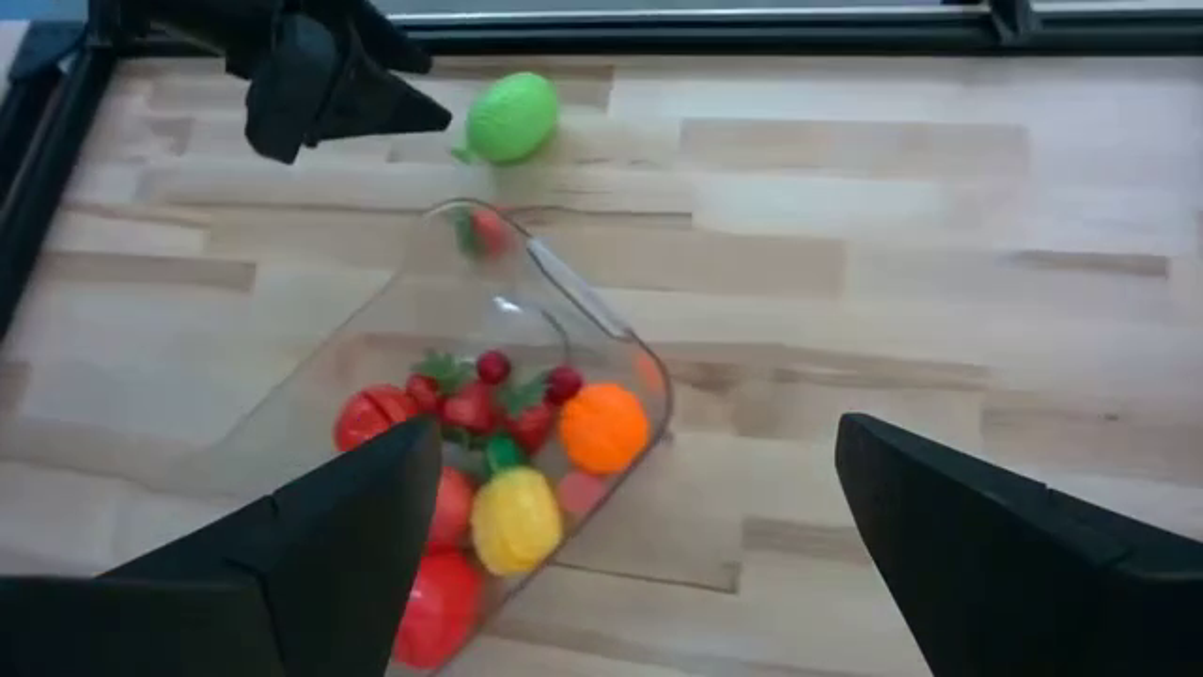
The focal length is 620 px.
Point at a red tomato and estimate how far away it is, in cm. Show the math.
Position in the image: (378, 407)
Opposite edges: (334, 432), (405, 393)
Span in pixels = √((405 − 334)² + (432 − 393)²) = 81 px
Real span ≈ 4.5 cm
Distance from the camera = focal length × real span ÷ span in pixels = 620 × 4.5 ÷ 81 = 34.4 cm
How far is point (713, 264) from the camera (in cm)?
40.0
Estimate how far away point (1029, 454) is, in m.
0.338
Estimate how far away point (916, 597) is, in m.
0.087
